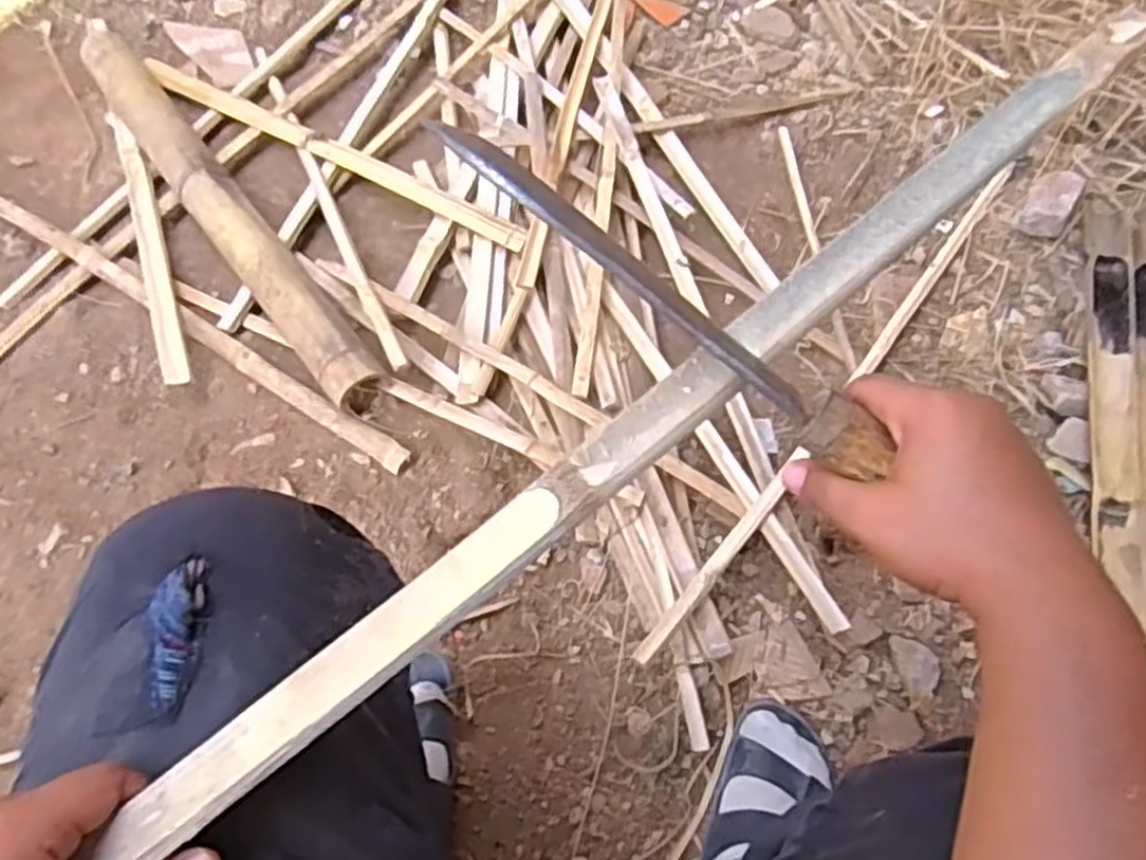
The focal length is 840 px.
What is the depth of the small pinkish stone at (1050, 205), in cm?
109.6
